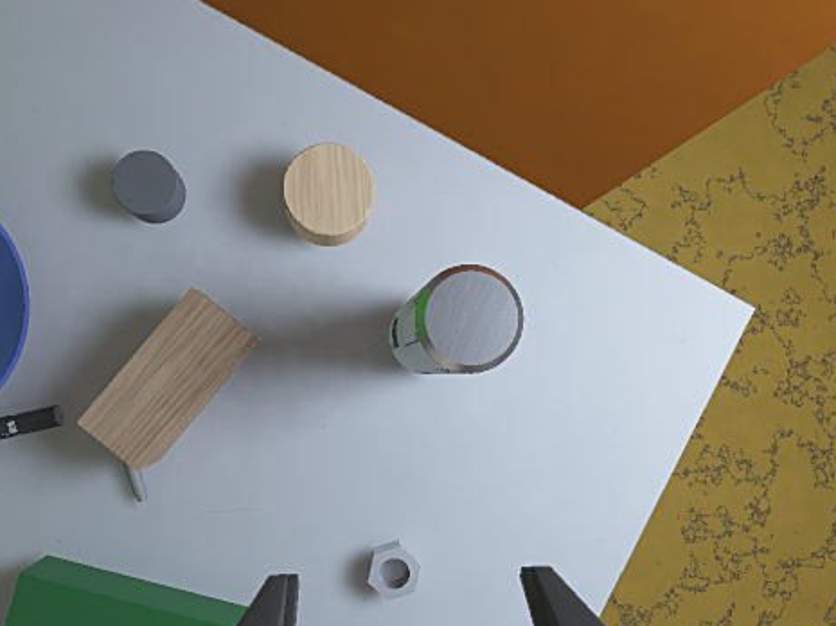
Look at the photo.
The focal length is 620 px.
From the fingertips, how far forward (along the gripper axis) is the nut near (401, 583)? Reply in plain English.
=> The forward distance from the fingertips along the tool axis to the nut near (401, 583) is 173 mm.
tcp to the cylinder near (328, 195) along the approach axis, how far
Reply in plain English.
=> The cylinder near (328, 195) lies ahead of the gripper tips, along the gripper axis, by 287 mm.
Is the block near (168, 380) less than 200 mm away from the gripper tips or not?
=> Nope
